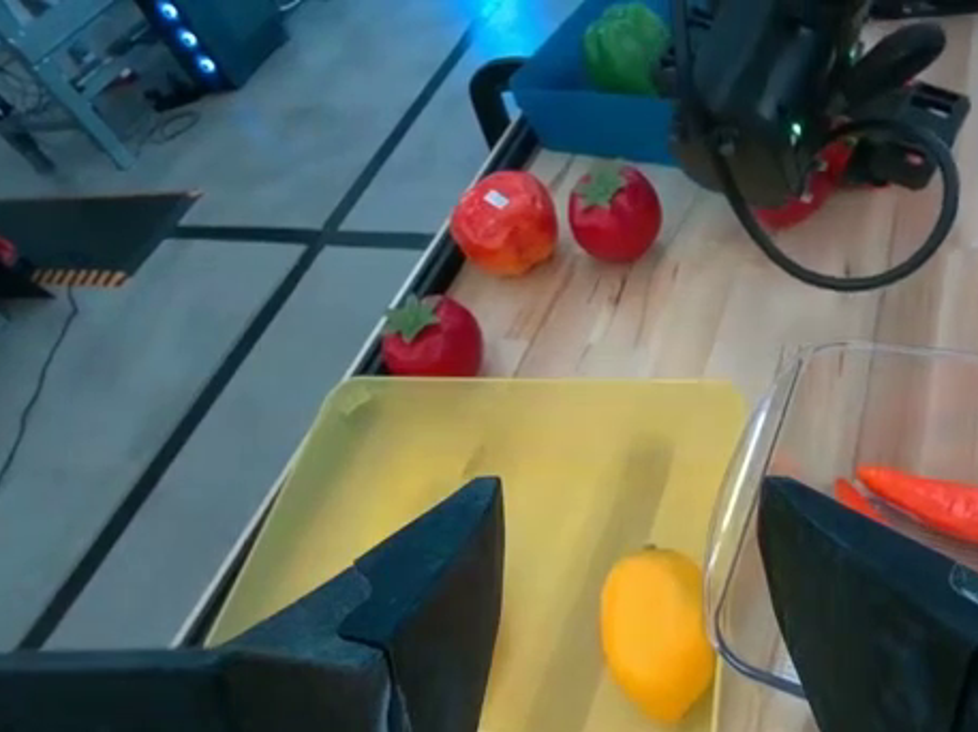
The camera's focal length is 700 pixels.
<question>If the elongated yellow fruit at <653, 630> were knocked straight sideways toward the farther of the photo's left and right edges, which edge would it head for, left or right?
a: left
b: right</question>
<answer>a: left</answer>
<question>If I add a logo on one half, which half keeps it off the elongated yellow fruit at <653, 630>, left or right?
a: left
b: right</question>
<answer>a: left</answer>
